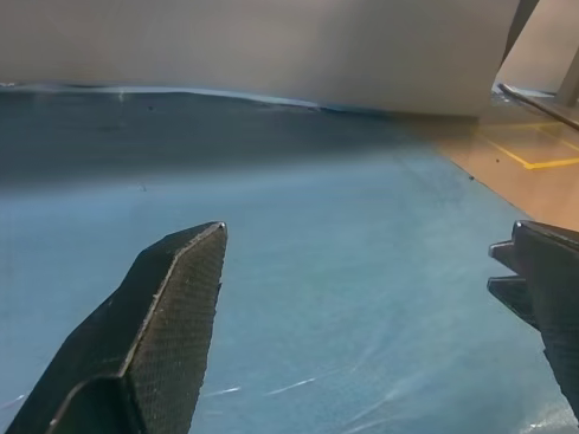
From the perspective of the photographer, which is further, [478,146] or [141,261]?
[478,146]

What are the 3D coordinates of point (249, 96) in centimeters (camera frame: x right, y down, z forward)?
(-5.2, -15.8, 61.0)

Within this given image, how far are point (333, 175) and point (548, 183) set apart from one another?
0.275 metres

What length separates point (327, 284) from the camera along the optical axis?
32.3cm

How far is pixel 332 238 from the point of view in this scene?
1.221ft

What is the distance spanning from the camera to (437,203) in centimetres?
45.0

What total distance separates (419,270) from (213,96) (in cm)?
38.5

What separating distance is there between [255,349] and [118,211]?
165 millimetres

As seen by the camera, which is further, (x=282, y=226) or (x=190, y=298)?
(x=282, y=226)

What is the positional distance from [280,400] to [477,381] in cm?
11.6

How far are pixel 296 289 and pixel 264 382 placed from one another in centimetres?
7.9

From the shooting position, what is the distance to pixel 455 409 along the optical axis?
0.247m

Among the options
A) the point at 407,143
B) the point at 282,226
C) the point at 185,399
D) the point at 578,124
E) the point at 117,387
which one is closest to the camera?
the point at 117,387

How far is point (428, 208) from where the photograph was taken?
1.444 ft

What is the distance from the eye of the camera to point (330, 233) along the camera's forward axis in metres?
0.379

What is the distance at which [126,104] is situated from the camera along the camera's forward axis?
0.545 metres

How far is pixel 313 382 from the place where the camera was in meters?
0.251

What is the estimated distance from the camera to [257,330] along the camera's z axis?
0.278 m

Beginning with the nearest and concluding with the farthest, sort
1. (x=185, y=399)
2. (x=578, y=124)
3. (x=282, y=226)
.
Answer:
1. (x=185, y=399)
2. (x=282, y=226)
3. (x=578, y=124)

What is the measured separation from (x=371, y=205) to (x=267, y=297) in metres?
0.168

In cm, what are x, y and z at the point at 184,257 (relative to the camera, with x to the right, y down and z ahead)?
(-1.8, 0.7, 8.3)

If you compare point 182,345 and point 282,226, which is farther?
point 282,226

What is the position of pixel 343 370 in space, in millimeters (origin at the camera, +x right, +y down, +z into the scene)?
(31, 85, 260)
